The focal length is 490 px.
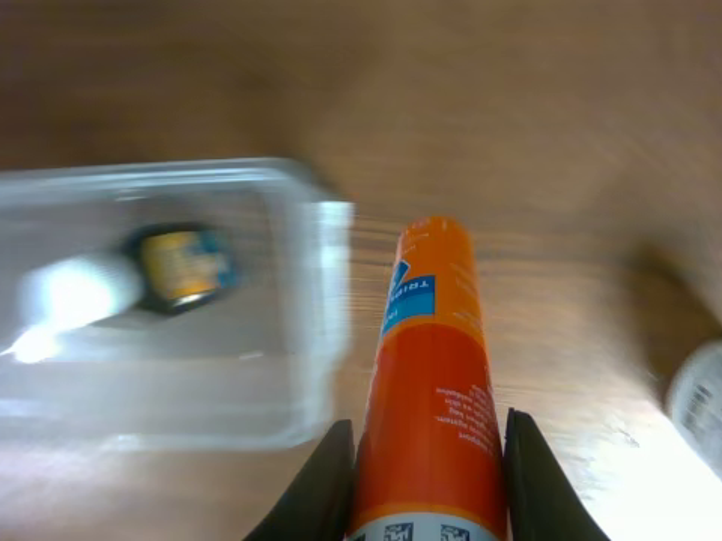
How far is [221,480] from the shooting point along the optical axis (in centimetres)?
36.6

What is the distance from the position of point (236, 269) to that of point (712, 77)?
314mm

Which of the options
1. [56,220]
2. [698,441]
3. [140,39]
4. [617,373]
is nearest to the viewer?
[698,441]

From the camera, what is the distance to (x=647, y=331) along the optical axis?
0.946 ft

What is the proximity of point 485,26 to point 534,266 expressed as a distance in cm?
14.8

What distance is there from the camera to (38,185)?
1.184 feet

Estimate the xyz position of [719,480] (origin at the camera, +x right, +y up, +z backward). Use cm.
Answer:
(18.1, -10.6, -23.0)

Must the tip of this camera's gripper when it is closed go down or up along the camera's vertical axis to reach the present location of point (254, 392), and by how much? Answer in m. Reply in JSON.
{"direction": "down", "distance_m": 0.051}

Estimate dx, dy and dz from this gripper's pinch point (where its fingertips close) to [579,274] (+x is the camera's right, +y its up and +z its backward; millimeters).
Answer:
(128, 32, -198)

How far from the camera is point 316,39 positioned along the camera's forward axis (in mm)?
306

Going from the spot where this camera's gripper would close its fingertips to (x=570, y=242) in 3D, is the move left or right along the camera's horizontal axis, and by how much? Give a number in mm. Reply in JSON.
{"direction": "right", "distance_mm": 121}

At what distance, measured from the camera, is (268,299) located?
1.106ft

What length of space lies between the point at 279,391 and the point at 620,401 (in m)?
0.227

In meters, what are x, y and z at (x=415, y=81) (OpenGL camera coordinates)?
(0.034, 0.116, -0.297)

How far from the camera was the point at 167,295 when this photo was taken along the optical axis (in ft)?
0.916

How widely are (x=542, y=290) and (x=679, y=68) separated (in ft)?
0.497

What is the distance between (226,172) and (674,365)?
12.32 inches

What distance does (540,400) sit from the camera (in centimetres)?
30.8

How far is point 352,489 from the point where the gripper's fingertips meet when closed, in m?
0.025

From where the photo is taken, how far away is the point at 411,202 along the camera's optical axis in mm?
308

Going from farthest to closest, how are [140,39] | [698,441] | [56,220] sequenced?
[56,220] → [140,39] → [698,441]

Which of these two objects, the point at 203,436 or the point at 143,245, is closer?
the point at 143,245

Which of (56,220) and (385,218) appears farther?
(56,220)

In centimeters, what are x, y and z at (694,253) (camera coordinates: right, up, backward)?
(20.1, 1.0, -27.6)

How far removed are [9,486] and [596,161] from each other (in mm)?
493

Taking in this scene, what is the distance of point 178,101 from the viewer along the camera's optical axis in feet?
1.085

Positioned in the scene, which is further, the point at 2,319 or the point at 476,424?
the point at 2,319
